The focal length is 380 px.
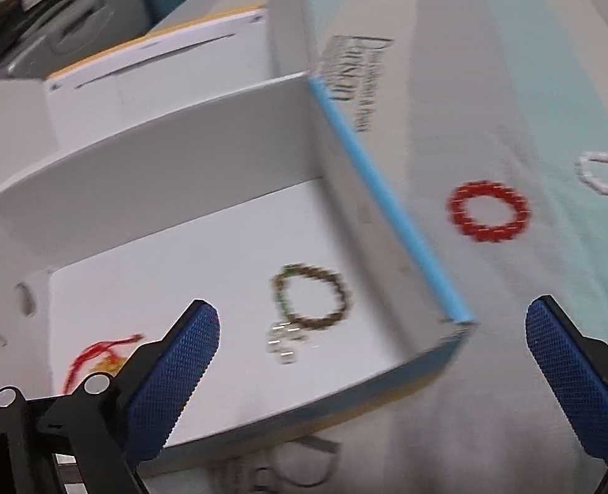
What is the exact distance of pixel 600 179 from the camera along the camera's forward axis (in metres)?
0.32

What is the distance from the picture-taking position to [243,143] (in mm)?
318

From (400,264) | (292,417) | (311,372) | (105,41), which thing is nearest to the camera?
(292,417)

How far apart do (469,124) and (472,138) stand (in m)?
0.02

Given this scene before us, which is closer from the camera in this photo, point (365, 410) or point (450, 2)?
point (365, 410)

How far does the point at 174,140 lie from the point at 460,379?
29.0 centimetres

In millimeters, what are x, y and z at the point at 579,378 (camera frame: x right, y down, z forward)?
(62, 33, 68)

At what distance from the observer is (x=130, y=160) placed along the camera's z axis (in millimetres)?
295

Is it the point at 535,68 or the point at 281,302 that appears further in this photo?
the point at 535,68

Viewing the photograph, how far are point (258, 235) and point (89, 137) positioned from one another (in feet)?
1.06

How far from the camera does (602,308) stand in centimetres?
25.0

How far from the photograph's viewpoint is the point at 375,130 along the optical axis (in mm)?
403

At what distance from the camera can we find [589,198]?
30.8 cm

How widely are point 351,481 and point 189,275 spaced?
21.6 centimetres

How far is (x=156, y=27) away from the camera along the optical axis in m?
0.78

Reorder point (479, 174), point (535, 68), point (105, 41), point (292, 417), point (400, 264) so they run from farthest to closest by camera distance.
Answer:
1. point (105, 41)
2. point (535, 68)
3. point (479, 174)
4. point (400, 264)
5. point (292, 417)

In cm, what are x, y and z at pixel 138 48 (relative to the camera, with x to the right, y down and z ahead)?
(-23.6, -25.4, 43.4)

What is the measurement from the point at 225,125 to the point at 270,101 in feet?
0.14

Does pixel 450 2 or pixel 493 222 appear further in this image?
pixel 450 2

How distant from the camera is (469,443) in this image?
0.23 meters

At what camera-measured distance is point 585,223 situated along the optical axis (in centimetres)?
29.4

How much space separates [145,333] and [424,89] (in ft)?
1.39

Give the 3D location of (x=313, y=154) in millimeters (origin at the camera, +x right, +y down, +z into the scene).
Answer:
(7, -86, 349)
